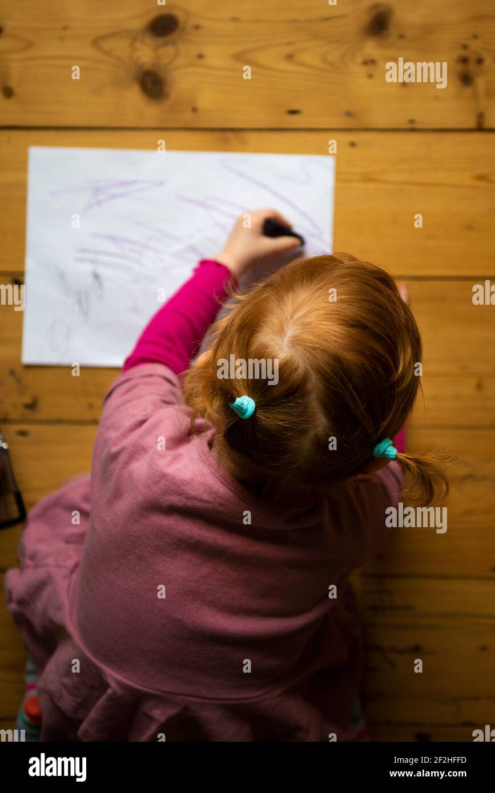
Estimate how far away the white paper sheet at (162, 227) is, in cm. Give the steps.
Edge pixels: (25, 244), (333, 244)
Actual size ~ 35.8 cm
Size in pixels = 333 - 25 = 308 px
Focal length ~ 610 px
Depth = focal length * actual size / size in pixels = 610 * 35.8 / 308 = 70.9 cm
